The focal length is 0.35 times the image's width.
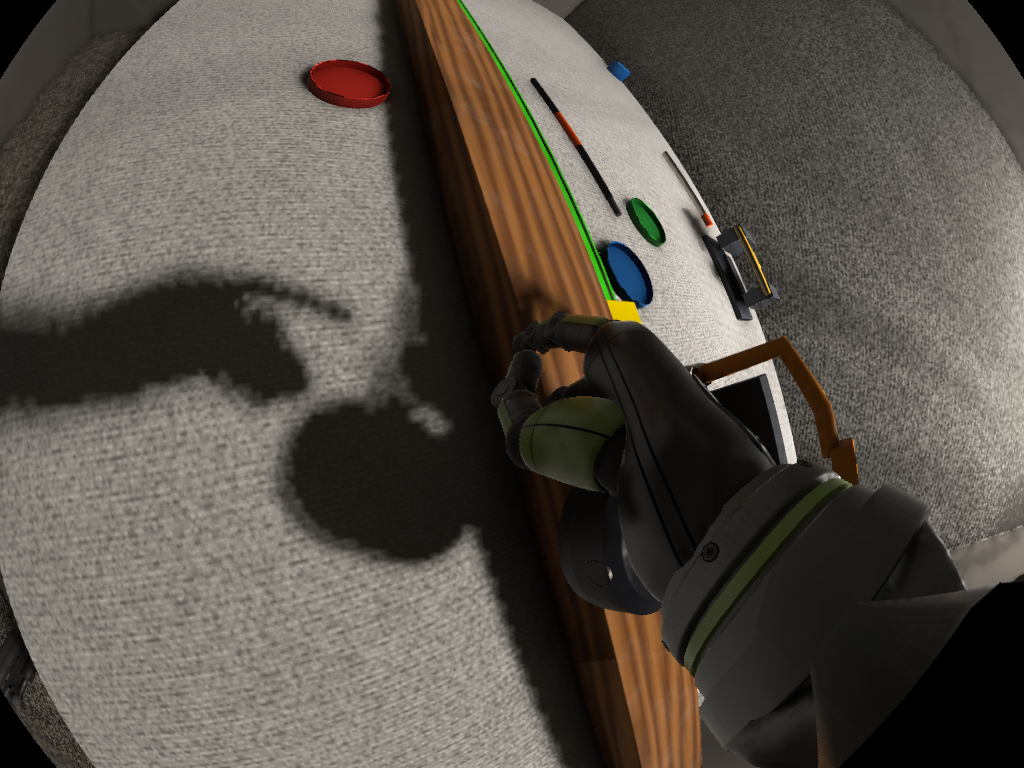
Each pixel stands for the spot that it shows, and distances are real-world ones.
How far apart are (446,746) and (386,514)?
20.8 cm

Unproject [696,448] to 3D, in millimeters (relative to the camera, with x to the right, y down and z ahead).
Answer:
(42, 15, 73)

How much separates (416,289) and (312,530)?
0.20 meters

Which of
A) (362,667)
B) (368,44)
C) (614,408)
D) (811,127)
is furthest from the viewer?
(811,127)

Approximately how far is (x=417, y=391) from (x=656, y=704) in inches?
14.98

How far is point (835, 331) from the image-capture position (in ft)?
3.26

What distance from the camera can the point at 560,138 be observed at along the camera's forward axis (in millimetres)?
547

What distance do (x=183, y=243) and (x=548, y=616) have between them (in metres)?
0.43

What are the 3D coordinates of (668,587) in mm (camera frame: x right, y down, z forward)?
(34, 45, 65)

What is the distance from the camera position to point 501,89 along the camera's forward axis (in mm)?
378

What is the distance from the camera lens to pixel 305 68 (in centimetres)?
27.2

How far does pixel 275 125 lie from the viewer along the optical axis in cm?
23.9

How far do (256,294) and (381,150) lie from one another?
213 millimetres

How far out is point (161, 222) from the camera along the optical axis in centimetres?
16.4

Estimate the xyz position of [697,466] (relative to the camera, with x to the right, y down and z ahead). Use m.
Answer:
(0.041, 0.018, 0.070)

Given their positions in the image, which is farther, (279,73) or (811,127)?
(811,127)

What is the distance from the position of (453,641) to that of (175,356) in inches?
11.13

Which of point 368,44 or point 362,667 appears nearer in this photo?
point 362,667

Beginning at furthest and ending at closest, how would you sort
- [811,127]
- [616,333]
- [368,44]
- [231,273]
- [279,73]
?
[811,127] → [368,44] → [279,73] → [231,273] → [616,333]

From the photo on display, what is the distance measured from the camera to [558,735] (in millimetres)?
230

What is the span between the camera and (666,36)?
3.850 ft

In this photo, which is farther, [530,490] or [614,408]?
[530,490]

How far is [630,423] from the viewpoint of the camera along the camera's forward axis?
0.305 ft
